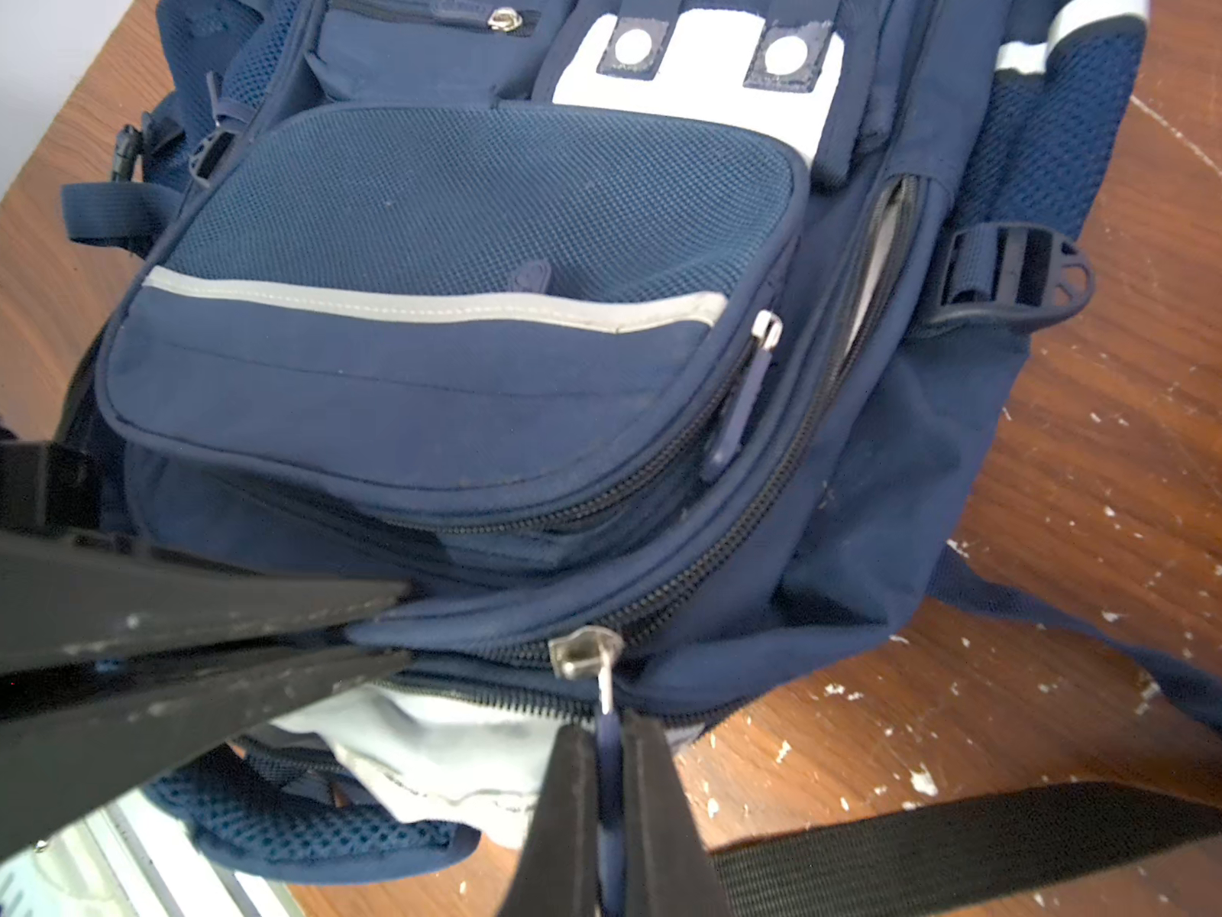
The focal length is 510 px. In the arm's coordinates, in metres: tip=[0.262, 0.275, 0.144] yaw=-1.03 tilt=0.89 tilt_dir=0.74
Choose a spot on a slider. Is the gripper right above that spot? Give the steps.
Slider: pixel (583, 650)
Spot straight below the gripper: (576, 746)
Error right in the image ≈ 0.000 m
Error up in the image ≈ 0.016 m
Image right, in the arm's axes = (cos(yaw), sin(yaw)) = (cos(-1.03), sin(-1.03)) = (0.515, -0.857)
Image up, in the arm's axes = (-sin(yaw), cos(yaw)) = (0.857, 0.515)
Move = error right × image right + error up × image up = 0.000 × (0.515, -0.857) + 0.016 × (0.857, 0.515) = (0.014, 0.008) m
New position = tip + move = (0.262, 0.275) + (0.014, 0.008) = (0.276, 0.283) m
Length of the move = √(0.014² + 0.008²) = 0.016 m
Lined up (within 0.02 m)? 0.016 < 0.02, so yes
